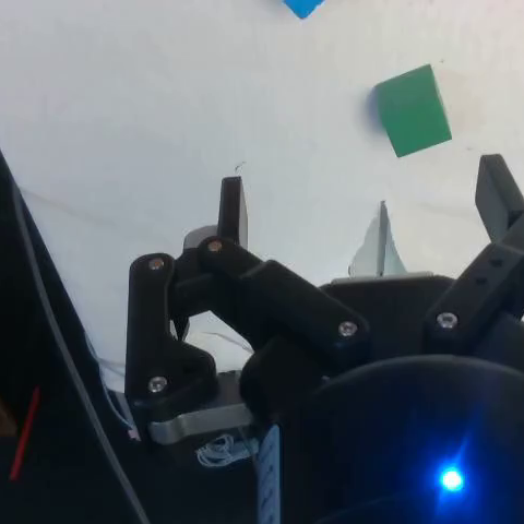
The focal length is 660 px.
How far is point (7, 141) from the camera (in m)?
0.648
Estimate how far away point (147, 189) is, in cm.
69.0
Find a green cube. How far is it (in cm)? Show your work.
Pixel: (414, 109)
Opposite edges: (400, 76), (424, 148)
Span in the image = sqrt((424 - 400)^2 + (148 - 76)^2) = 76 px
Real span ≈ 6.6 cm
Distance from the camera = focal length * real span / span in the image = 660 * 6.6 / 76 = 57.3 cm
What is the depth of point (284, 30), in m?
0.557
